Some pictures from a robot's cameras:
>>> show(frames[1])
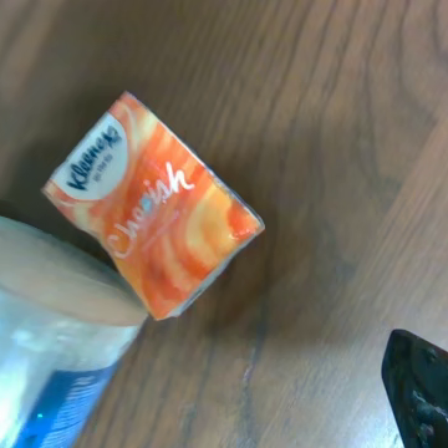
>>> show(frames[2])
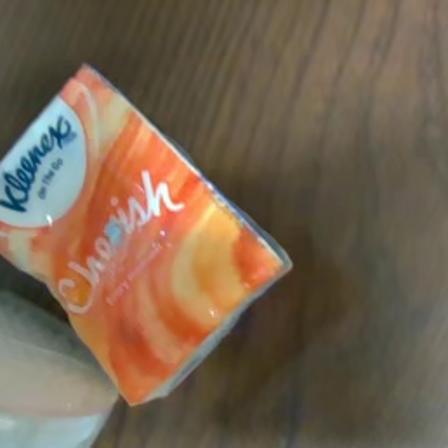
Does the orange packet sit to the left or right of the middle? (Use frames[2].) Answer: Left
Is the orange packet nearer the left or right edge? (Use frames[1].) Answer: Left
